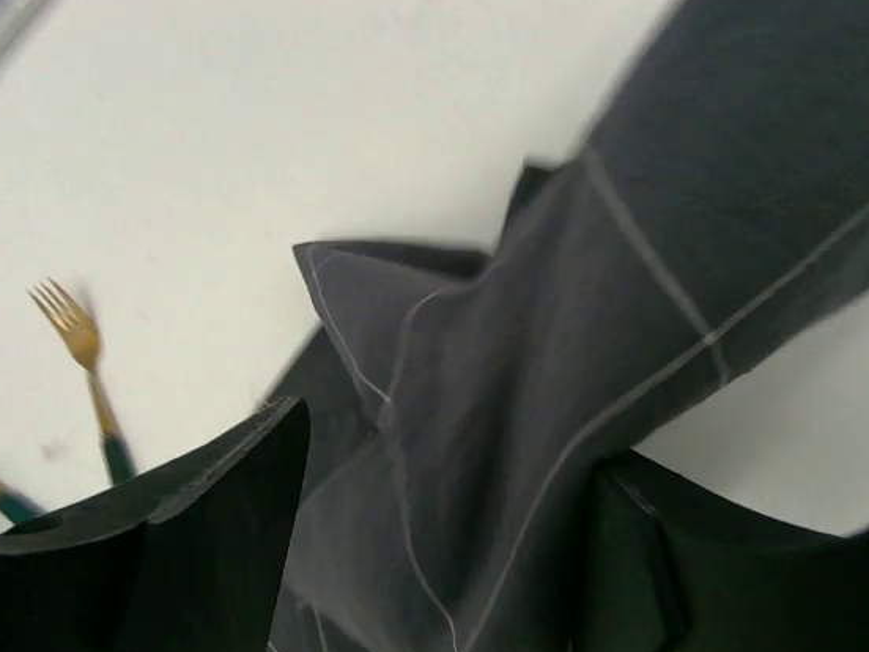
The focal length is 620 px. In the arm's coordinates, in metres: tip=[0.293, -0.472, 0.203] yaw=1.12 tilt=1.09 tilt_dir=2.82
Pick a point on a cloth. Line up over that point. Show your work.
Cloth: pixel (765, 167)
Spot straight below the gripper: (516, 437)
Offset right in the image ≈ 0.075 m
Offset up in the image ≈ 0.043 m
Image right, in the arm's axes = (cos(yaw), sin(yaw)) = (cos(1.12), sin(1.12)) = (0.436, 0.900)
Image up, in the arm's axes = (-sin(yaw), cos(yaw)) = (-0.900, 0.436)
Move = offset right × image right + offset up × image up = 0.075 × (0.436, 0.900) + 0.043 × (-0.900, 0.436) = (-0.006, 0.086) m
New position = tip + move = (0.293, -0.472) + (-0.006, 0.086) = (0.287, -0.386) m
Distance to move = √((-0.006)² + 0.086²) = 0.086 m
Lined up before the move (within 0.02 m)? 0.086 ≥ 0.02, so no
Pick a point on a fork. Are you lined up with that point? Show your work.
Fork: pixel (77, 328)
Spot straight below the gripper: (516, 437)
Offset right in the image ≈ -0.283 m
Offset up in the image ≈ 0.072 m
Image right, in the arm's axes = (cos(yaw), sin(yaw)) = (cos(1.12), sin(1.12)) = (0.436, 0.900)
Image up, in the arm's axes = (-sin(yaw), cos(yaw)) = (-0.900, 0.436)
Move = offset right × image right + offset up × image up = -0.283 × (0.436, 0.900) + 0.072 × (-0.900, 0.436) = (-0.188, -0.223) m
New position = tip + move = (0.293, -0.472) + (-0.188, -0.223) = (0.105, -0.695) m
Distance to move = √((-0.188)² + (-0.223)²) = 0.292 m
Lined up (within 0.02 m)? 0.292 ≥ 0.02, so no
